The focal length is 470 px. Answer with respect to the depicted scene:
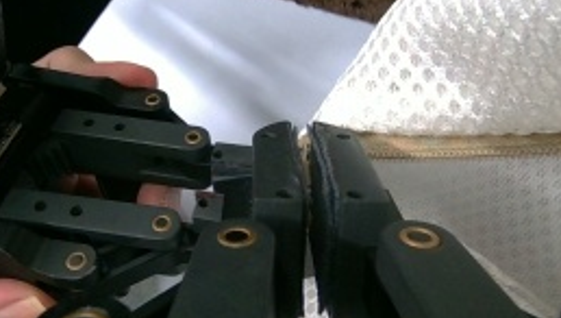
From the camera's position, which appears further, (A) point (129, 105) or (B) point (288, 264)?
(A) point (129, 105)

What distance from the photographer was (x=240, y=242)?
6.8 centimetres

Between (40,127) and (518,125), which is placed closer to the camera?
(518,125)

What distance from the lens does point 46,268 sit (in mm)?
112

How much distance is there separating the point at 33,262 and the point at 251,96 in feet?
0.44

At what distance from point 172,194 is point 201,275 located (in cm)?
9.6

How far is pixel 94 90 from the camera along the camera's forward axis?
144 millimetres

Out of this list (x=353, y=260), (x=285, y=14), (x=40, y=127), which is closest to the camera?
(x=353, y=260)

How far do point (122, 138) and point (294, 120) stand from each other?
84mm

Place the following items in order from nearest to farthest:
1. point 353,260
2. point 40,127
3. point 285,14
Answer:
point 353,260 → point 40,127 → point 285,14

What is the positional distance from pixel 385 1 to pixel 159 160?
0.10m

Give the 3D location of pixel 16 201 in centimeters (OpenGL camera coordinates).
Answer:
(-6.8, -1.1, -11.8)

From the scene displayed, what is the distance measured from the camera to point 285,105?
0.681 ft

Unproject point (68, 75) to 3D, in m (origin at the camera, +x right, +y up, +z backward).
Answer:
(-0.067, 0.026, -0.145)

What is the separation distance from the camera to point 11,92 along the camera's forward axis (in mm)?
137

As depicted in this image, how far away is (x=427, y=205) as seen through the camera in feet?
0.40

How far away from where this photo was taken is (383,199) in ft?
0.25

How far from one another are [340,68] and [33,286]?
0.14 metres

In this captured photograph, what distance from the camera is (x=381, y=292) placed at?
71 millimetres

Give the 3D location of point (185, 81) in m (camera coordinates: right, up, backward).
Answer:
(-0.055, 0.045, -0.273)

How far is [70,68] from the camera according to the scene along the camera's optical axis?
0.525 ft

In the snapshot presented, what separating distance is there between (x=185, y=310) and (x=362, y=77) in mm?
76
